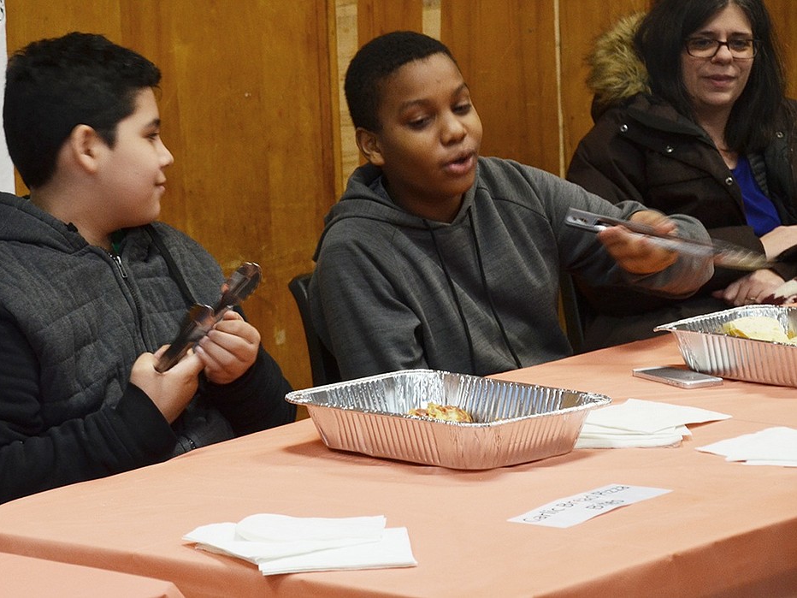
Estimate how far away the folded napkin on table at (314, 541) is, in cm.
181.2
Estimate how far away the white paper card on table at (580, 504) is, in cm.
187.4
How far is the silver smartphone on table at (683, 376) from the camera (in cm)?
229.1
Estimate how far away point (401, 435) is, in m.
2.056
